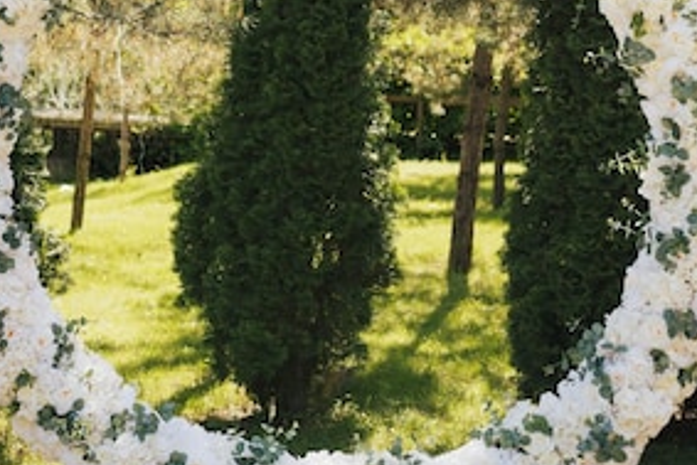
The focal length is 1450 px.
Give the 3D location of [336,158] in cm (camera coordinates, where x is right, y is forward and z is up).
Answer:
(-6, 698, 36)

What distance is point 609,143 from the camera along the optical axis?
6.51 meters

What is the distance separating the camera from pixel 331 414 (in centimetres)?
754

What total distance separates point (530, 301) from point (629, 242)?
545 millimetres

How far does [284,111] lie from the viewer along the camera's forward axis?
696 cm

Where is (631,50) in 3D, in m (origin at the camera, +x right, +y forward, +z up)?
(1.06, 5.40, 0.68)

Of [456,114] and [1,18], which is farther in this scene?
[456,114]

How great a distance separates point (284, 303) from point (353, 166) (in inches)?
29.5

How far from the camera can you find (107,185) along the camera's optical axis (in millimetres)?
18915

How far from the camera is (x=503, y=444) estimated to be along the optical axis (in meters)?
5.61

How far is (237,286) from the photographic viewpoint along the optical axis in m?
7.15

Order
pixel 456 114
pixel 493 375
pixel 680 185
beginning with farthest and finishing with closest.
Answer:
pixel 456 114, pixel 493 375, pixel 680 185

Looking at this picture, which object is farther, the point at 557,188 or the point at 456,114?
the point at 456,114

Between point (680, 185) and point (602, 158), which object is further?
point (602, 158)

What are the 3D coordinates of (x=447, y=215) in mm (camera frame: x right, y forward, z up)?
(1059, 15642, 188)

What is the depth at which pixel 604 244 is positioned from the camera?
6.58 metres

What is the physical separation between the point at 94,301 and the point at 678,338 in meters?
6.84

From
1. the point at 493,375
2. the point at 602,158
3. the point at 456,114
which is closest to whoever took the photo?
the point at 602,158

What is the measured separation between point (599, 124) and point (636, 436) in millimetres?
1594

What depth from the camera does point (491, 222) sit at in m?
14.8

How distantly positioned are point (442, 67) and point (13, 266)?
1039 cm

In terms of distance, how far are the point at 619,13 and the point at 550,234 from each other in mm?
1570

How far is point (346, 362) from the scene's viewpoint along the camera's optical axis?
756 centimetres
